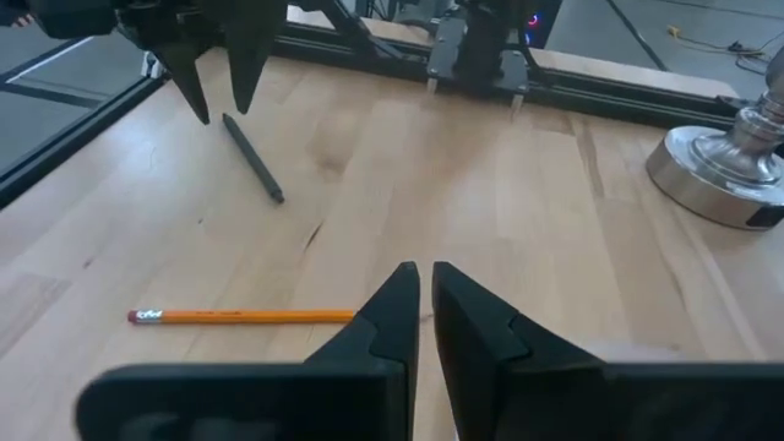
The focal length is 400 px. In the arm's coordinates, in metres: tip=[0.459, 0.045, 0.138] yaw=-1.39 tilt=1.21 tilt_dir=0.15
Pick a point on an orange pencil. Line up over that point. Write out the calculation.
Orange pencil: pixel (245, 315)
Spot straight below the gripper: below the picture
Error right in the picture ≈ -0.091 m
Error up in the picture ≈ 0.078 m
Picture right, in the arm's axes = (cos(yaw), sin(yaw)) = (cos(-1.39), sin(-1.39)) = (0.180, -0.984)
Picture up, in the arm's axes = (-sin(yaw), cos(yaw)) = (0.984, 0.180)
Move = error right × picture right + error up × picture up = -0.091 × (0.180, -0.984) + 0.078 × (0.984, 0.180) = (0.060, 0.104) m
New position = tip + move = (0.459, 0.045) + (0.060, 0.104) = (0.519, 0.149) m
Length of the move = √(0.060² + 0.104²) = 0.120 m
Lined up before the move (within 0.02 m)? 0.120 ≥ 0.02, so no
